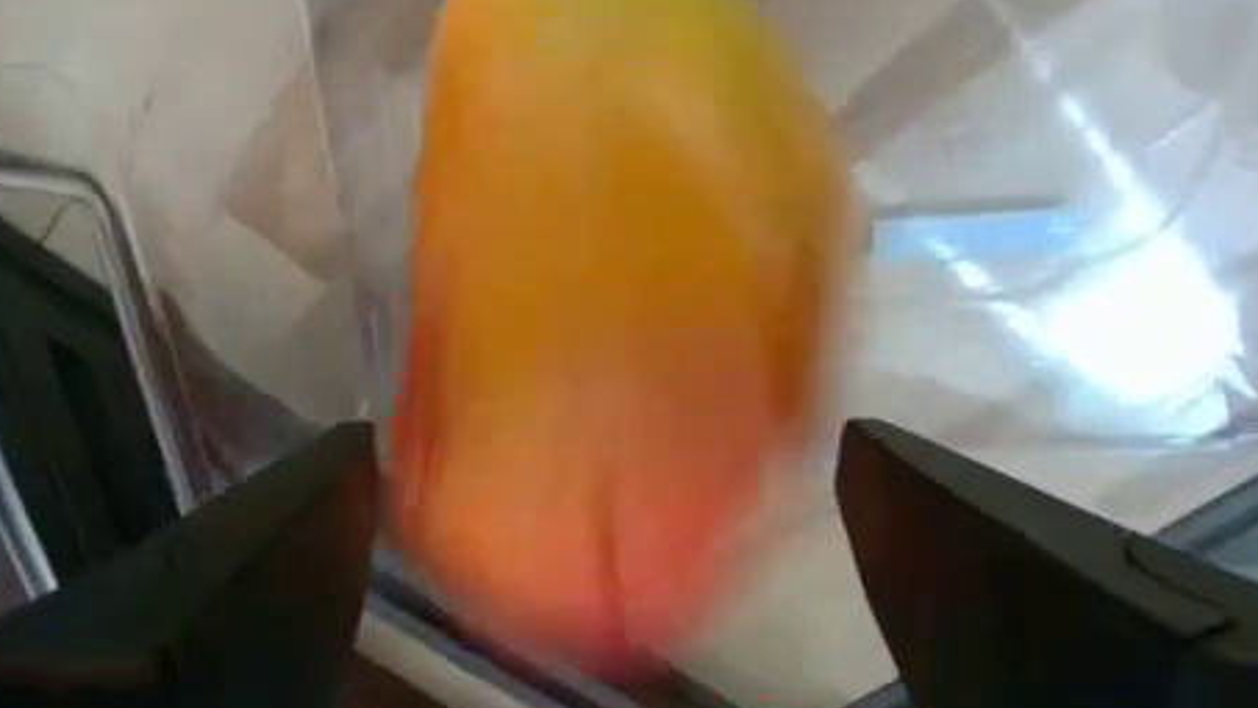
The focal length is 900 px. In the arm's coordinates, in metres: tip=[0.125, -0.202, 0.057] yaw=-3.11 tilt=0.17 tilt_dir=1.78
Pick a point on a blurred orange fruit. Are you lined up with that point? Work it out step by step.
Blurred orange fruit: pixel (606, 279)
Spot straight below the gripper: (621, 436)
Offset right in the picture: about -0.002 m
Offset up in the picture: about 0.019 m
Picture right, in the arm's axes = (cos(yaw), sin(yaw)) = (cos(-3.11), sin(-3.11)) = (-1.000, -0.032)
Picture up, in the arm's axes = (-sin(yaw), cos(yaw)) = (0.032, -1.000)
Move = offset right * picture right + offset up * picture up = -0.002 * (-1.000, -0.032) + 0.019 * (0.032, -1.000) = (0.003, -0.019) m
Target = tip + move = (0.125, -0.202) + (0.003, -0.019) = (0.128, -0.221) m
Length of the move = sqrt(0.003^2 + (-0.019)^2) = 0.019 m
Lined up (within 0.02 m)? 0.019 < 0.02, so yes
